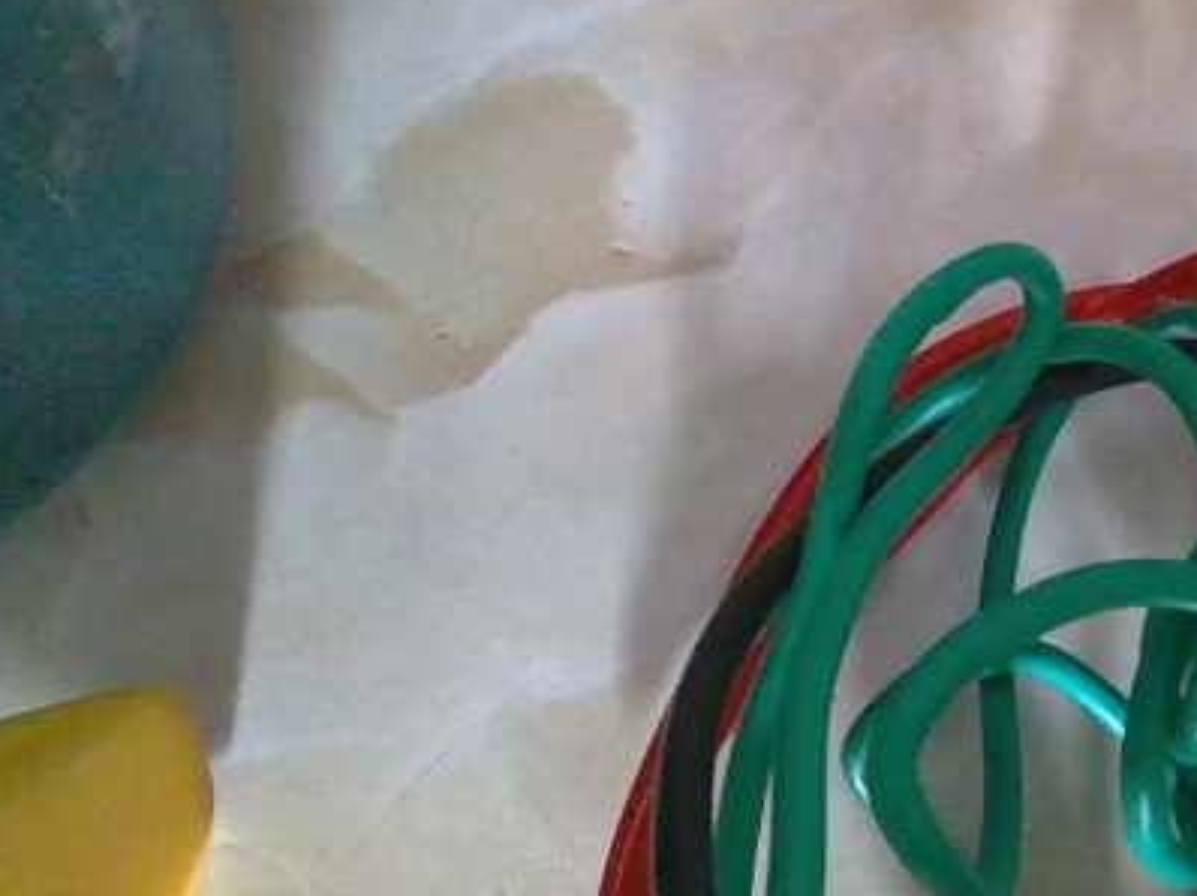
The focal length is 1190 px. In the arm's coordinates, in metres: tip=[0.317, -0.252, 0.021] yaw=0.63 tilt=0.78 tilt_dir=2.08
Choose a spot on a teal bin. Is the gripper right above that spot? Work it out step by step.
Teal bin: at (31, 106)
Going straight down, the gripper lands at: (781, 760)
Gap right in the picture ~ -0.046 m
Gap up in the picture ~ 0.035 m
Picture right, in the arm's axes = (cos(yaw), sin(yaw)) = (cos(0.63), sin(0.63)) = (0.808, 0.589)
Picture up, in the arm's axes = (-sin(yaw), cos(yaw)) = (-0.589, 0.808)
Move = gap right * picture right + gap up * picture up = -0.046 * (0.808, 0.589) + 0.035 * (-0.589, 0.808) = (-0.058, 0.001) m
Goal = tip + move = (0.317, -0.252) + (-0.058, 0.001) = (0.259, -0.251) m
Distance to move = sqrt((-0.058)**2 + 0.001**2) = 0.058 m
Lined up (within 0.02 m)? 0.058 >= 0.02, so no
